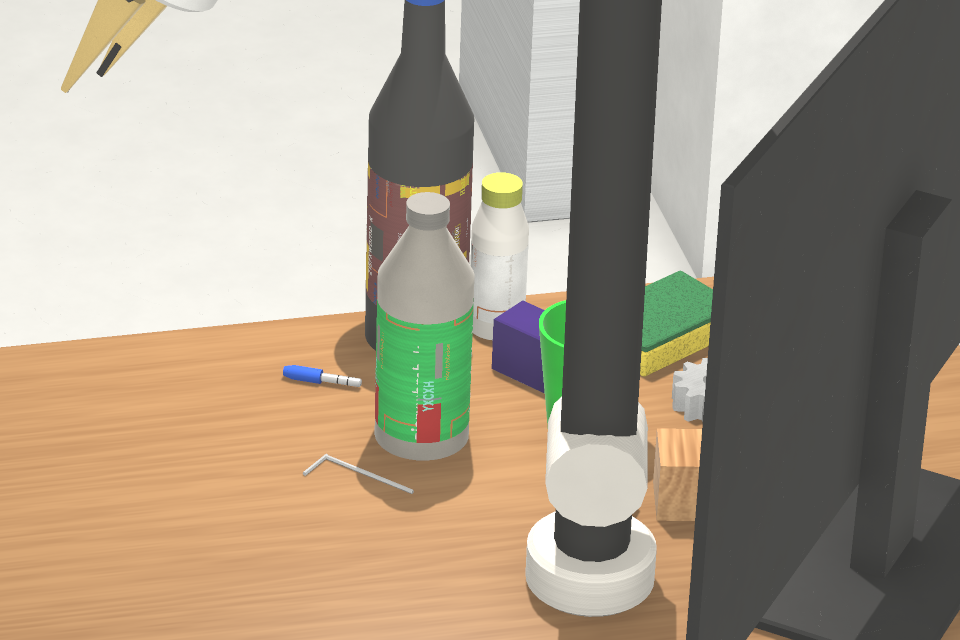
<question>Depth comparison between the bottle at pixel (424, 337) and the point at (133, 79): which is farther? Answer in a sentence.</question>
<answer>Between the bottle at pixel (424, 337) and the point at (133, 79), the greater distance from the camera belongs to the point at (133, 79).</answer>
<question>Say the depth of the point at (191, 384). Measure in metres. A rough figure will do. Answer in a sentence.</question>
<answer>Relative to the camera, the point at (191, 384) sits at a depth of 2.7 m.</answer>
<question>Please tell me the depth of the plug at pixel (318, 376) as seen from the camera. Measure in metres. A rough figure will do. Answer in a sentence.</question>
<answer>The distance from the camera to the plug at pixel (318, 376) is 2.7 m.</answer>
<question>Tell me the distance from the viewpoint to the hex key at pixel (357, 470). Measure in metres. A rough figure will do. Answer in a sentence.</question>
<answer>The camera sees the hex key at pixel (357, 470) at a depth of 2.6 m.</answer>
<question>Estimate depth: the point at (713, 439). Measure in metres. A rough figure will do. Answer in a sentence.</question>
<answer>The z-distance from the camera to the point at (713, 439) is 2.2 m.</answer>
